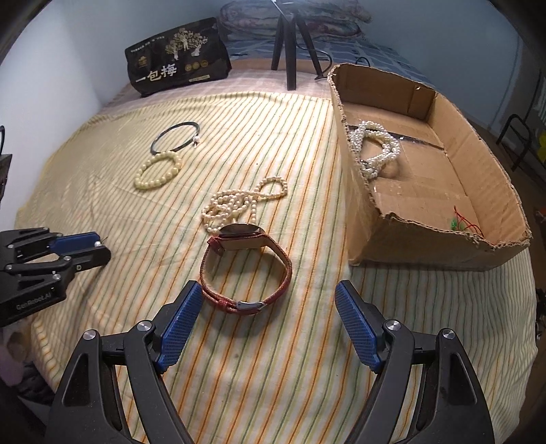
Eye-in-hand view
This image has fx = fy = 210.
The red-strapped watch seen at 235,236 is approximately 0.06 meters in width.
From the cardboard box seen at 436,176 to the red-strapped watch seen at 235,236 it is 0.22 meters.
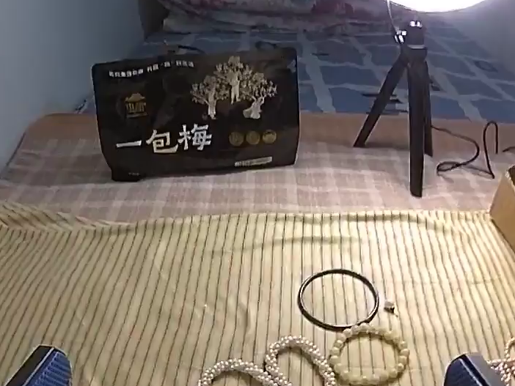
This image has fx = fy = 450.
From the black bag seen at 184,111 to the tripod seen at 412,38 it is 0.28 meters.
